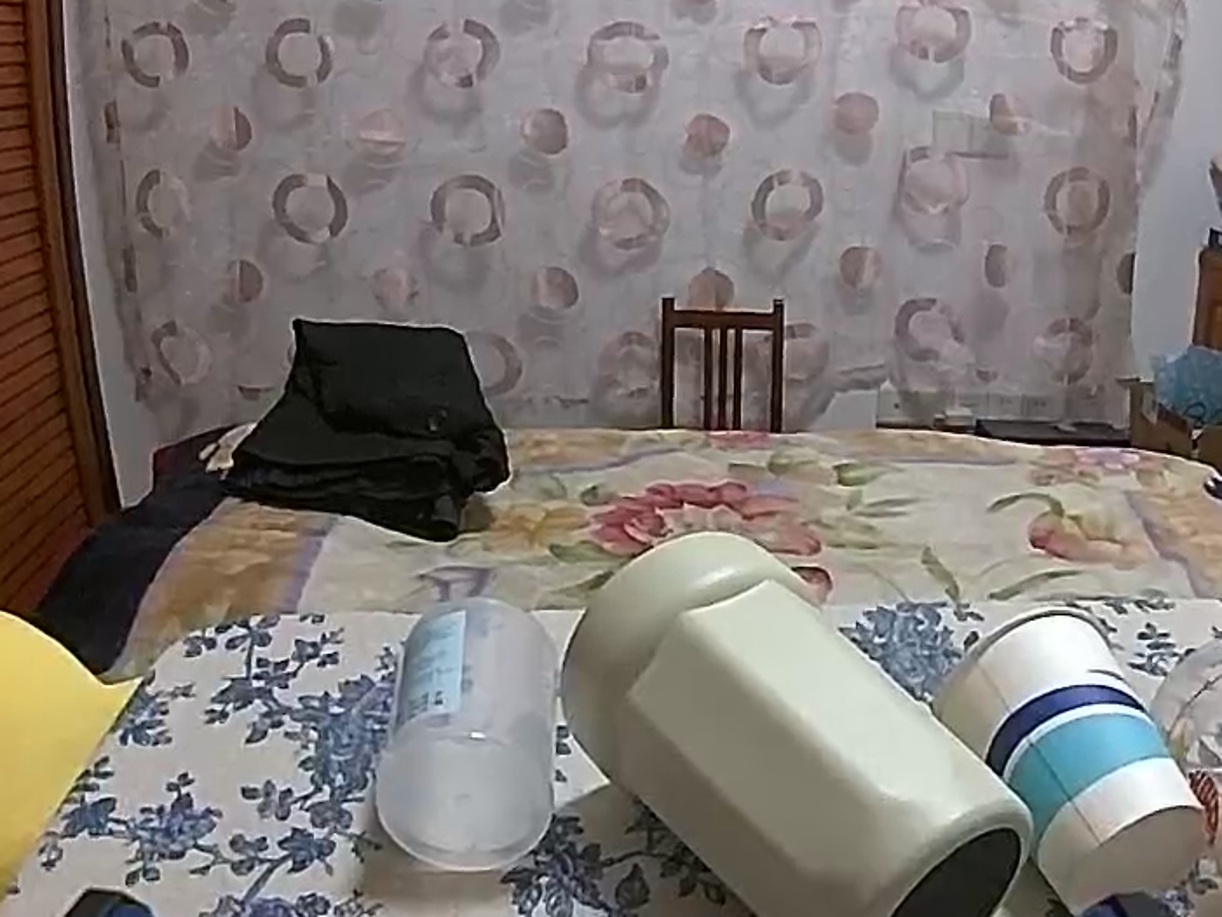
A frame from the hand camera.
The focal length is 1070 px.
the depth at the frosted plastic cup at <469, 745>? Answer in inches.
12 inches
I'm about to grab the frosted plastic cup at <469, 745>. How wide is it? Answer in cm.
5 centimetres
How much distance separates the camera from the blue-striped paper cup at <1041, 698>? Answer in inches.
12 inches
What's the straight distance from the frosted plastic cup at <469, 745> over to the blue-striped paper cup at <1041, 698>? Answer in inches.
7 inches
